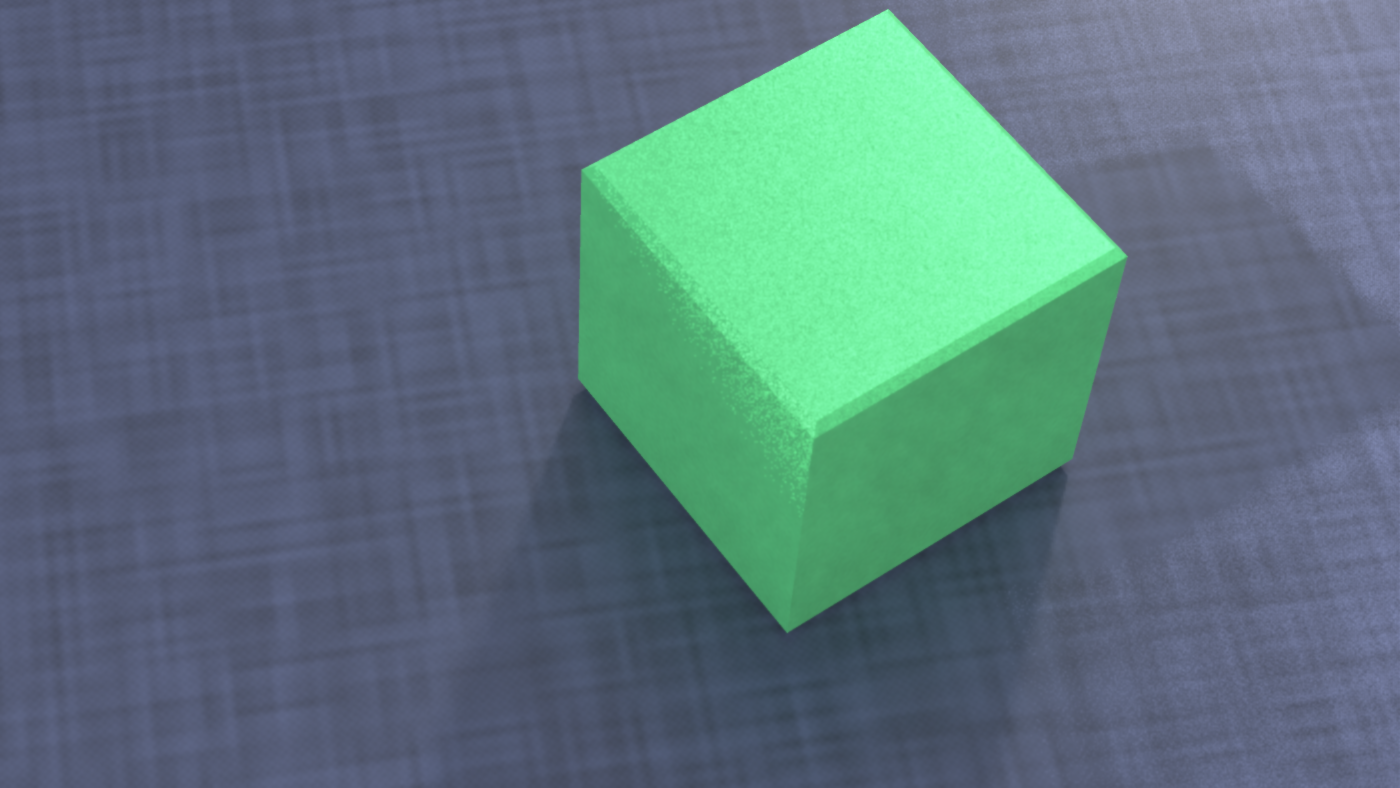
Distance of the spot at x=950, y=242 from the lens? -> 0.340 m from the camera.
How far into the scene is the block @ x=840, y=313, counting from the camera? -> 0.334 m from the camera.
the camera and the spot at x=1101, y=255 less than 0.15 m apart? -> no
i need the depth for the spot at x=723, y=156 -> The camera is 0.346 m from the spot at x=723, y=156.
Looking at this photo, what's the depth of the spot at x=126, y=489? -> Depth: 0.370 m.
